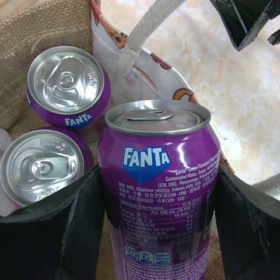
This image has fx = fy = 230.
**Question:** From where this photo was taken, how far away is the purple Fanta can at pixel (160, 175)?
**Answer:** Approx. 9.7 centimetres.

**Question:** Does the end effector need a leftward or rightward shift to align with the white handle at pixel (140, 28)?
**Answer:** Left.

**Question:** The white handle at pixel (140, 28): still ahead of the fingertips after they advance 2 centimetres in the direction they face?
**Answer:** Yes.

